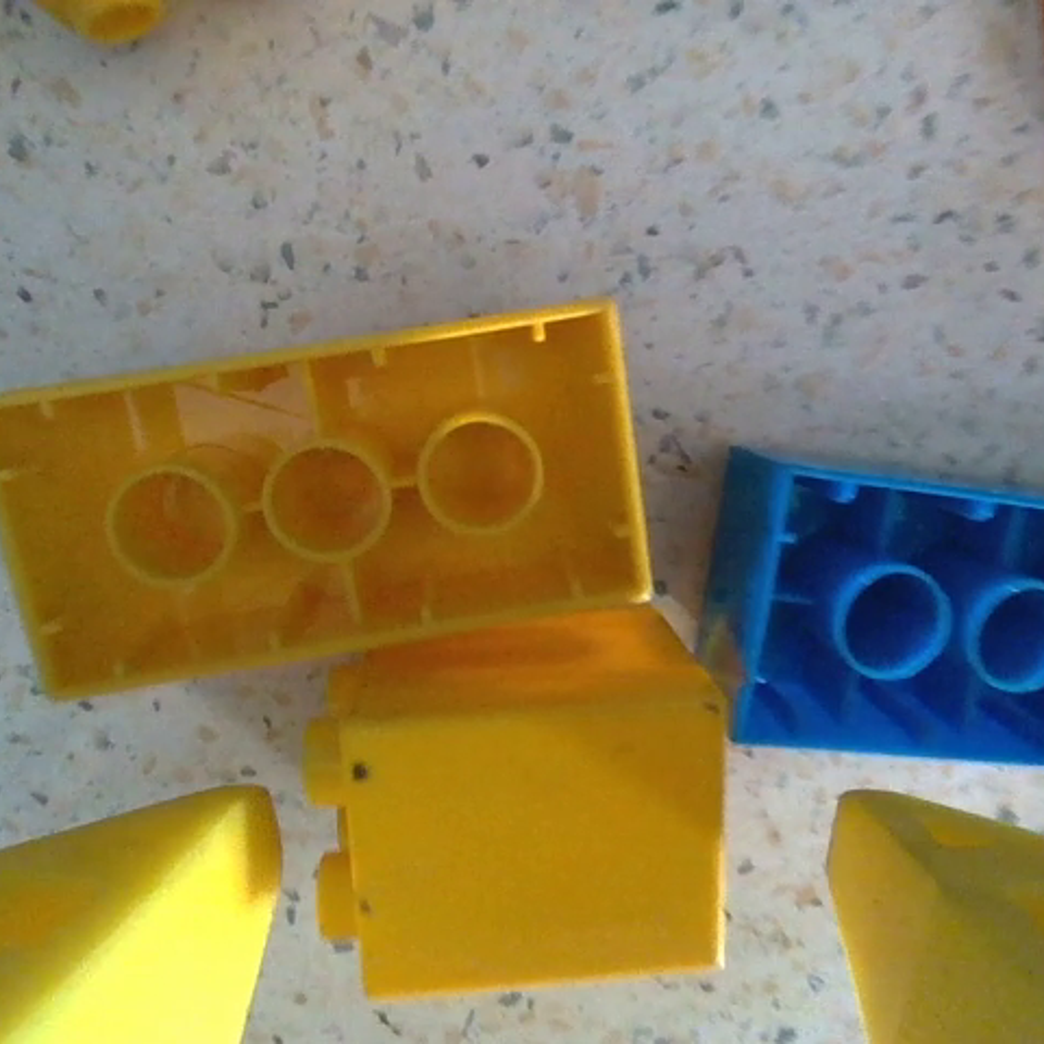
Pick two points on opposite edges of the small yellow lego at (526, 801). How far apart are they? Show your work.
Physical size ≈ 3.8 cm
Endpoints: (339, 820), (724, 782)
Apparent size = √((724 − 339)² + (820 − 782)²) = 387 px
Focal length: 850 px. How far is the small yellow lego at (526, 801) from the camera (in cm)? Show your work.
Depth = focal length × physical size / apparent size = 850 × 3.8 / 387 = 8.3 cm
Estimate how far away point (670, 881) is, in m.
0.09
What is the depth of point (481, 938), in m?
0.09
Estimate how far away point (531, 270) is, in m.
0.10
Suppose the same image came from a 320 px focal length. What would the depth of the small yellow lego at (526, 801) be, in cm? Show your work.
Depth = focal length × physical size / apparent size = 320 × 3.8 / 387 = 3.1 cm
